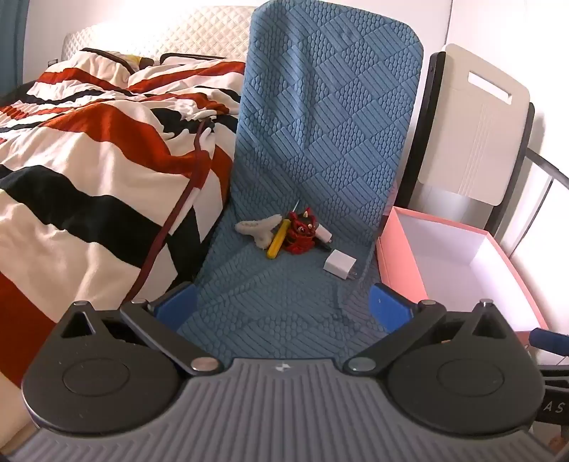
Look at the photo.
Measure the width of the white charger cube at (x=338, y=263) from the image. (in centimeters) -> 5.3 cm
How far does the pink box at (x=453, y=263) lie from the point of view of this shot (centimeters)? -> 58.8 cm
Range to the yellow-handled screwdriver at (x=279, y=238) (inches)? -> 21.7 in
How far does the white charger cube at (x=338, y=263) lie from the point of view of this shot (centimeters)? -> 52.5 cm
